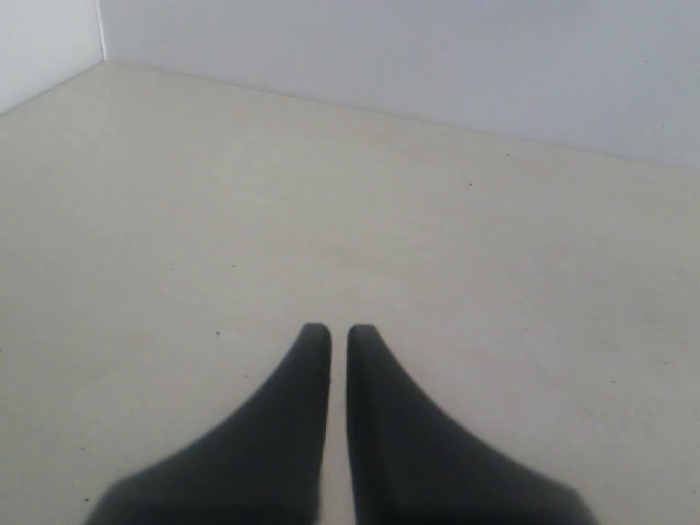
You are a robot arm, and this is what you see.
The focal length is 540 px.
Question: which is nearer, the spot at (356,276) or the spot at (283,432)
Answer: The spot at (283,432).

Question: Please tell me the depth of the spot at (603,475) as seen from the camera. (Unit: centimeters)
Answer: Around 29.8cm.

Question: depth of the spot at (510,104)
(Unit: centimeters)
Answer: Around 62.9cm.

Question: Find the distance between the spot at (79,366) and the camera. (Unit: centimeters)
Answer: Around 32.2cm.

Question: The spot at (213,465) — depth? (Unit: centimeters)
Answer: Around 6.1cm.

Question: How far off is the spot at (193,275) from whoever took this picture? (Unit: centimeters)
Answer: Around 39.7cm.

